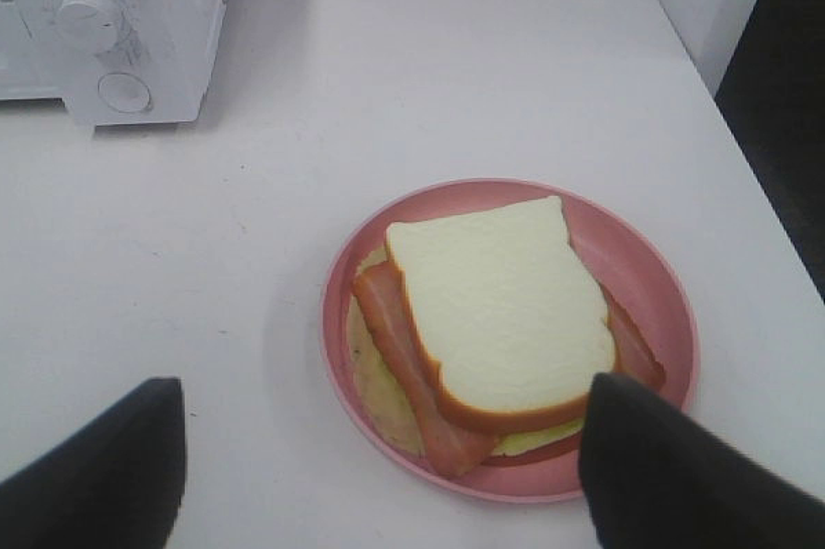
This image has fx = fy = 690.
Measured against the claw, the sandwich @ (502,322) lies right.
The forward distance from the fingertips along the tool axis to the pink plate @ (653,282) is 27 cm.
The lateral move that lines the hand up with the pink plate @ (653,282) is 16 cm to the right.
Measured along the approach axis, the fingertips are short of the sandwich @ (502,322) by 22 cm.
